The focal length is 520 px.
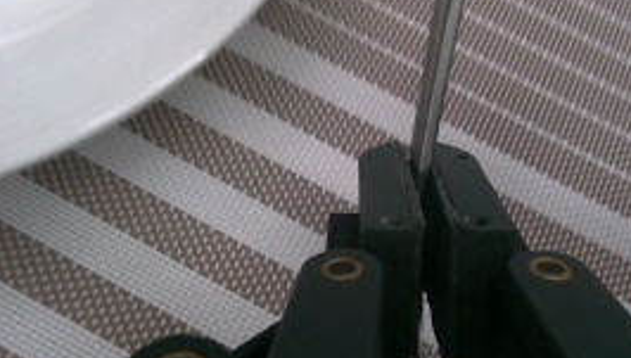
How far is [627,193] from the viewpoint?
0.467 feet

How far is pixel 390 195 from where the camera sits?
87 millimetres

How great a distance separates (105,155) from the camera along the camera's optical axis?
0.139 metres

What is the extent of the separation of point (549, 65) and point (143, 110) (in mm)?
120

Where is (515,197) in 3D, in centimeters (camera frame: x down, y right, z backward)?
(0.5, 5.6, -14.0)

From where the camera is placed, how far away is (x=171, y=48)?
10.9 cm

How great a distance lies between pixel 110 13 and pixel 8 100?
0.029 m

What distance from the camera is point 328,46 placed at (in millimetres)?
150

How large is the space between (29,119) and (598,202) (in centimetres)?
14.2

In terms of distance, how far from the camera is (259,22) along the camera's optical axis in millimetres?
151

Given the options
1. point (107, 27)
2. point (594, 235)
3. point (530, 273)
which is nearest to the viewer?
point (530, 273)

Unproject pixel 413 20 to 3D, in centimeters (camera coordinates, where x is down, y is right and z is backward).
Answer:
(-4.9, 3.0, -15.4)

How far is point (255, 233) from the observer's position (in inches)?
5.30

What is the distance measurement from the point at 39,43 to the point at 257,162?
0.188 feet

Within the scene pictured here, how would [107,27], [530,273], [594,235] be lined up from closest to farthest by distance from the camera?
[530,273] < [107,27] < [594,235]

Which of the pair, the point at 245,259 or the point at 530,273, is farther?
the point at 245,259

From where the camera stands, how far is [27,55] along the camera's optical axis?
0.387ft

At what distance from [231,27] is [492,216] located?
6.6 centimetres

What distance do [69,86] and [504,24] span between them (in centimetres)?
12.2

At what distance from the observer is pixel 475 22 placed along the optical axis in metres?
0.155

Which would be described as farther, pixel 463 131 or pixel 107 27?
pixel 463 131

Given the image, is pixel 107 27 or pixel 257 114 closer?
pixel 107 27

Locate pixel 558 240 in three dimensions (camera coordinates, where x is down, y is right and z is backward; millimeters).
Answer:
(17, 67, -137)
